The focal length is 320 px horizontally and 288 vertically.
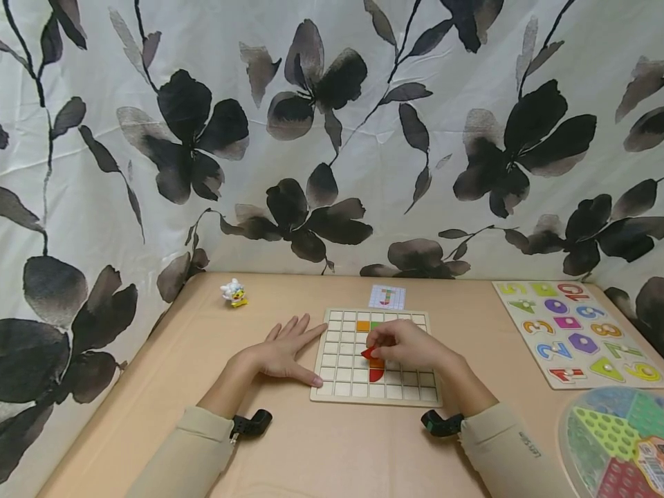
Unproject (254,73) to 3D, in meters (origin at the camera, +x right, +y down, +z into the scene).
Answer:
(-0.122, -0.312, 0.528)

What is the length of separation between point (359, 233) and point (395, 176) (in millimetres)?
163

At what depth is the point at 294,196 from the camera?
2.128 ft

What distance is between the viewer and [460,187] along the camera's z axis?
58.7 centimetres

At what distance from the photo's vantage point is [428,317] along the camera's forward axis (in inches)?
26.67

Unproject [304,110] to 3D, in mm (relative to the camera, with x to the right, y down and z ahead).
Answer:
(-42, -243, 515)

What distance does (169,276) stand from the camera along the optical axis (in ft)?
2.131

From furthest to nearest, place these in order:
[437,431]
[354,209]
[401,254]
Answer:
[401,254] → [354,209] → [437,431]

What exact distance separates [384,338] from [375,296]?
18.4 centimetres

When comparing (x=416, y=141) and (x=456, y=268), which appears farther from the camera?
(x=456, y=268)

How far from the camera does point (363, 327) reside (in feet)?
2.155

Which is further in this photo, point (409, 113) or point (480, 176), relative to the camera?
point (480, 176)

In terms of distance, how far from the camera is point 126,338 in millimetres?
558

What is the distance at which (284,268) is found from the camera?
0.799 m

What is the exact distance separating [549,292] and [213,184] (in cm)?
79.7

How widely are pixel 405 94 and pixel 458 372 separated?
0.466m

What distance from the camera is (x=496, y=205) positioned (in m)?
0.614

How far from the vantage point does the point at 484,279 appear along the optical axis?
0.772 m

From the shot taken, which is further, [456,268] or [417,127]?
[456,268]

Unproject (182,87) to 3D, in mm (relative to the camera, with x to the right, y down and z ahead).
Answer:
(-230, -279, 521)

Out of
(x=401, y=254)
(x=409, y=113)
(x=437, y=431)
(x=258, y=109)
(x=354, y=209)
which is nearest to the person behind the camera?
(x=437, y=431)

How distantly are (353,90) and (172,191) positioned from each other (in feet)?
1.196

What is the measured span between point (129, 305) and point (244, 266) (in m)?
0.297
